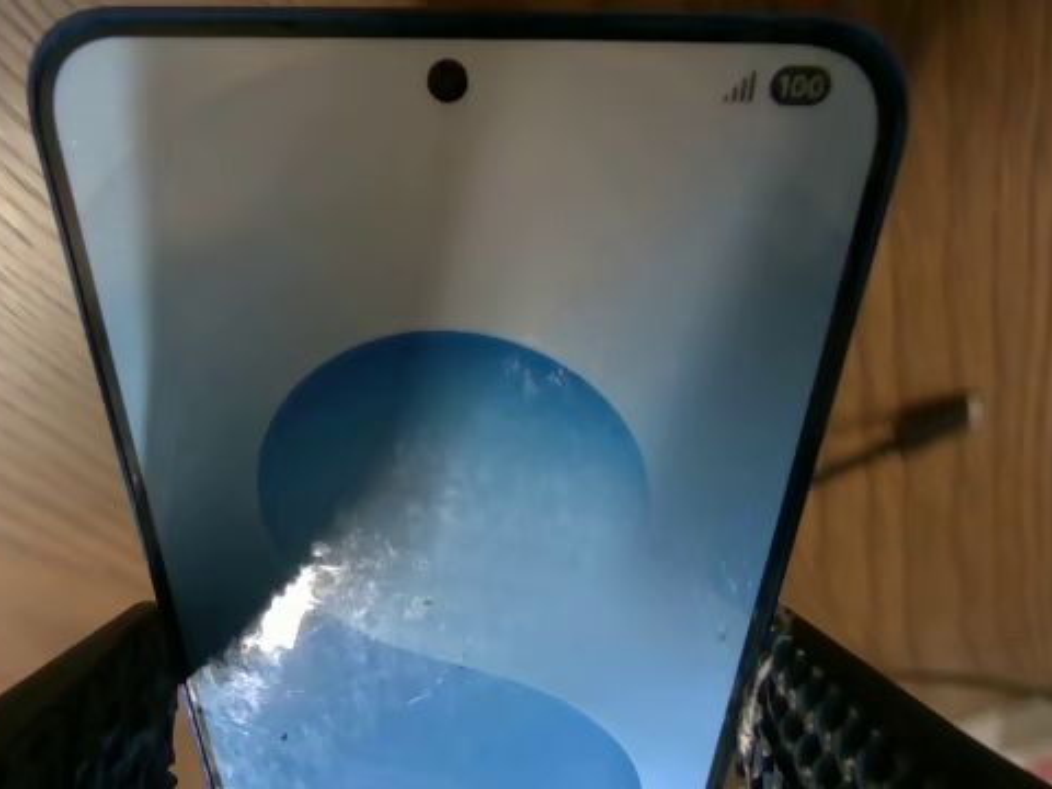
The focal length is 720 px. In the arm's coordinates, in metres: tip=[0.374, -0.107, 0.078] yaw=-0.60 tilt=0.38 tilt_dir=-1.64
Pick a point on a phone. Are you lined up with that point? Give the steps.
Phone: pixel (470, 244)
Spot straight below the gripper: (461, 647)
Error right in the picture ≈ 0.002 m
Error up in the picture ≈ 0.056 m
Picture right, in the arm's axes = (cos(yaw), sin(yaw)) = (cos(-0.60), sin(-0.60)) = (0.825, -0.565)
Picture up, in the arm's axes = (-sin(yaw), cos(yaw)) = (0.565, 0.825)
Move = error right × picture right + error up × picture up = 0.002 × (0.825, -0.565) + 0.056 × (0.565, 0.825) = (0.033, 0.045) m
Goal = tip + move = (0.374, -0.107) + (0.033, 0.045) = (0.407, -0.062) m
Length of the move = √(0.033² + 0.045²) = 0.056 m
Lined up (within 0.02 m)? 0.056 ≥ 0.02, so no
